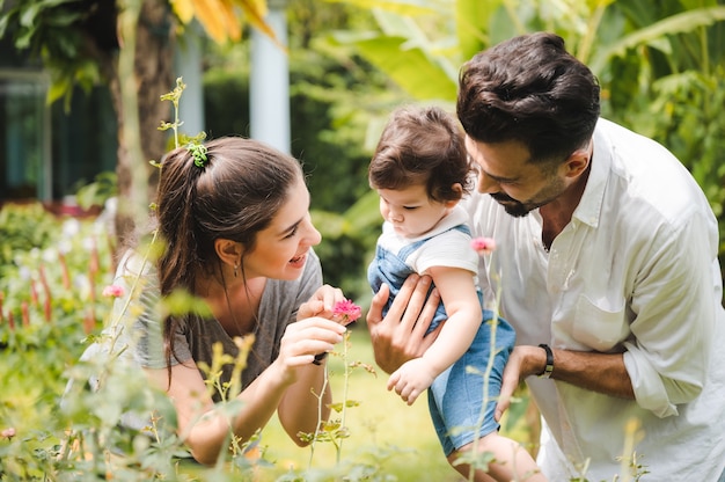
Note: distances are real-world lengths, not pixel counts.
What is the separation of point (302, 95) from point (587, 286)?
11.1 metres

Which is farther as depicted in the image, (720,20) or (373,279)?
(720,20)

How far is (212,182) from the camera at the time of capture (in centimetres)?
241

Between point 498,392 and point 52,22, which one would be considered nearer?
point 498,392

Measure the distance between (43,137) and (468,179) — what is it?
12330 millimetres

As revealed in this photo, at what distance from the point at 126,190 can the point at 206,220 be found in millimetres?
2308

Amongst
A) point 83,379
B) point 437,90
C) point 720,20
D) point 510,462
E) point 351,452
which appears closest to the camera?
point 83,379

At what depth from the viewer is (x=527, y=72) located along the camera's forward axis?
232cm

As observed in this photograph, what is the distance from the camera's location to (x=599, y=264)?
2.50 meters

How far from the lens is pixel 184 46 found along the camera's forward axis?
540cm

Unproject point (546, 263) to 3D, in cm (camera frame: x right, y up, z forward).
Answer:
(53, -7, 262)

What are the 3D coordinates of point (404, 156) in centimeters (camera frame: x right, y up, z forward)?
(12, 24, 254)

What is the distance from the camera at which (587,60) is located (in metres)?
5.50

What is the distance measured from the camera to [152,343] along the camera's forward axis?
7.99 feet

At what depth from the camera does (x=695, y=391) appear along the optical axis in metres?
2.54

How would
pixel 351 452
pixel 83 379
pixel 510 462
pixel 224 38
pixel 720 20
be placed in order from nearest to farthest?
pixel 83 379, pixel 351 452, pixel 510 462, pixel 224 38, pixel 720 20

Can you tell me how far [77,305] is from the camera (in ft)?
15.9

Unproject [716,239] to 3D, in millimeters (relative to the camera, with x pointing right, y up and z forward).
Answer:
(1006, 5, 2576)

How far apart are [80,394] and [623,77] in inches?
180

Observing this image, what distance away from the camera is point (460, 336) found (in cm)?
247

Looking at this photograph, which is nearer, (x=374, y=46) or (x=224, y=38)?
(x=224, y=38)

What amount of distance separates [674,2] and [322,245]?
19.0 feet

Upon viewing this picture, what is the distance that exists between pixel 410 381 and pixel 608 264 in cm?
64
